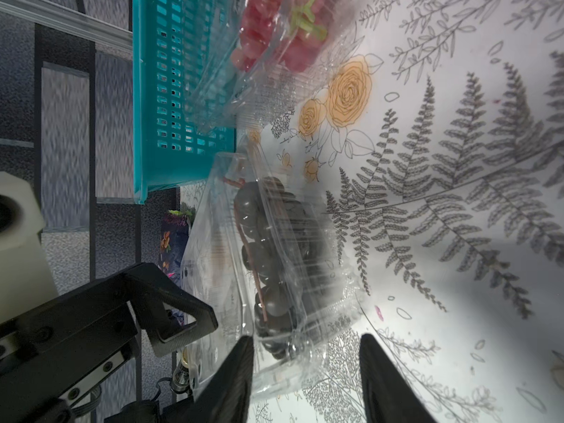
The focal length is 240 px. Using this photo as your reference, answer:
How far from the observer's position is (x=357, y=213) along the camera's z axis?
14.7 centimetres

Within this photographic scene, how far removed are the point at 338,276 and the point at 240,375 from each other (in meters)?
0.098

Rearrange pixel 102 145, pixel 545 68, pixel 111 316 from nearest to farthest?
pixel 545 68 → pixel 111 316 → pixel 102 145

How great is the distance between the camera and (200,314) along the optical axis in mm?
166

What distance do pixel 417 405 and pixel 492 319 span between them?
0.056m

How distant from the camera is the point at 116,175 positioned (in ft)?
2.188

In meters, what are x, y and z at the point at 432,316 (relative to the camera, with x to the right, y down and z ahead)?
(0.073, 0.047, 0.107)

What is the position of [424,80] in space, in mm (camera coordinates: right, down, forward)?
(71, -60, 111)

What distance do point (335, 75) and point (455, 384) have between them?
0.583 feet

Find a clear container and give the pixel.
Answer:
(331, 321)

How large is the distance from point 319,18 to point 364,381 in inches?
7.46

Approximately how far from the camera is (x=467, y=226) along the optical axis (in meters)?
0.095

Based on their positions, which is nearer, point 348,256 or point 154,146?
point 348,256

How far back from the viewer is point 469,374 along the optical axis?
0.310 feet

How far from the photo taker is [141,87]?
0.784ft

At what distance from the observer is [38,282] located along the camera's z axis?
0.150 meters

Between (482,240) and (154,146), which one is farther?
(154,146)

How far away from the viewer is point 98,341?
0.169 meters
